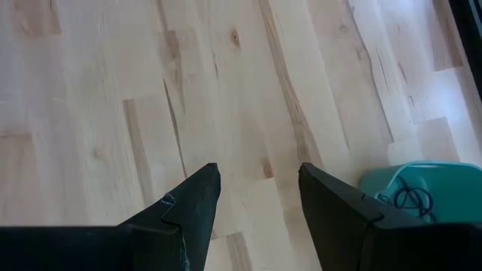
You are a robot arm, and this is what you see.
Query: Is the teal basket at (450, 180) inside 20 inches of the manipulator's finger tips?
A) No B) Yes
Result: B) Yes
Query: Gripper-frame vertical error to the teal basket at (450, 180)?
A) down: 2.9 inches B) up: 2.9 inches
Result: A) down: 2.9 inches
